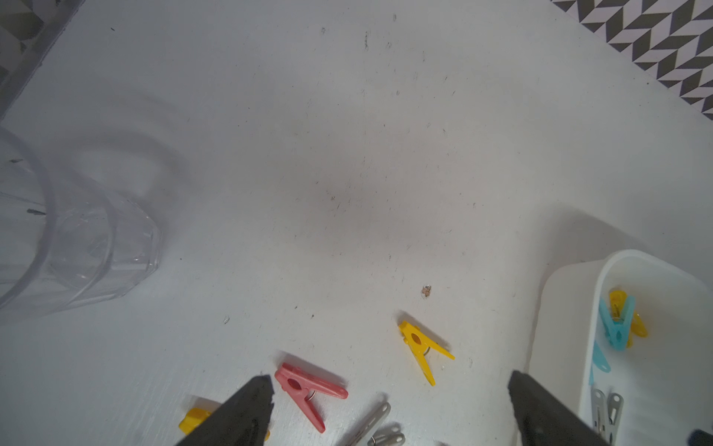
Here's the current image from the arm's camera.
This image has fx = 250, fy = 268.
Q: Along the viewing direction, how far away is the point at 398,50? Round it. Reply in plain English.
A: The point at 398,50 appears at a camera distance of 0.26 metres.
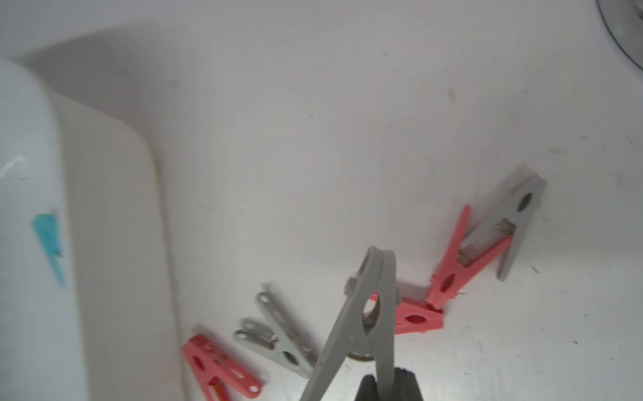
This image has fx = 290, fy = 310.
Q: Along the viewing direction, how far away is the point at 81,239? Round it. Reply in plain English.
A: The point at 81,239 appears at a camera distance of 0.15 metres.
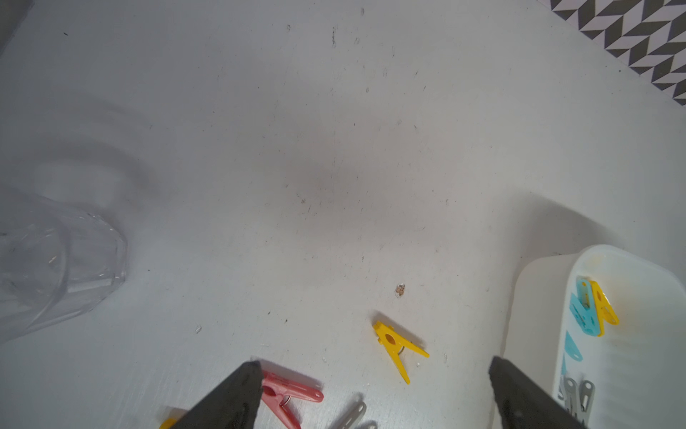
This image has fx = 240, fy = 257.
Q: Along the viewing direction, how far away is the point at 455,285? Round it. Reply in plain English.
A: The point at 455,285 appears at a camera distance of 0.24 metres.
